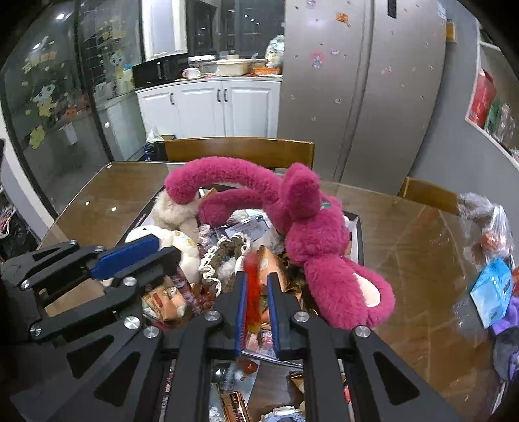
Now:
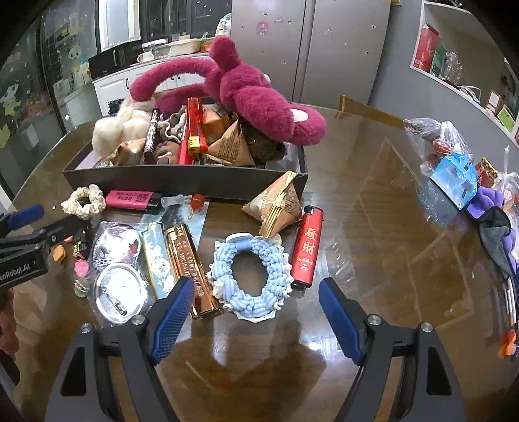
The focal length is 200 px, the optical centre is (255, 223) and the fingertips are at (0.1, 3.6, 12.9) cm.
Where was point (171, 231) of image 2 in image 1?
[226, 397]
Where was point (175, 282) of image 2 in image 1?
out of view
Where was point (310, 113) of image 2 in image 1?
[382, 290]
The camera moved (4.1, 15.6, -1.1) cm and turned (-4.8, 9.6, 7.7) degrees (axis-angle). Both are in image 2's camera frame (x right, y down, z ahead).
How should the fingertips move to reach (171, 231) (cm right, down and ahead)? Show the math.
In image 1: (226, 397)
Lens distortion: too large to triangulate
Estimated depth ≈ 16.0 cm
Right of the camera ≈ -7.2 cm
Down from the camera ≈ 0.7 cm
From the fingertips = (right, down, depth) - fingertips = (-7.2, 0.7, 16.0) - (0.1, 3.6, 12.9) = (-7.3, -2.9, 3.1) cm
If I closed now, would that point be between the fingertips? no
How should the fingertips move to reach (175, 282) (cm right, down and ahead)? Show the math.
In image 1: out of view, so can't triangulate
Estimated depth ≈ 13.6 cm
Right of the camera ≈ -6.0 cm
Down from the camera ≈ 4.4 cm
From the fingertips = (right, down, depth) - fingertips = (-6.0, 4.4, 13.6) - (0.1, 3.6, 12.9) = (-6.1, 0.8, 0.7) cm
If I closed now, would that point be between the fingertips? no
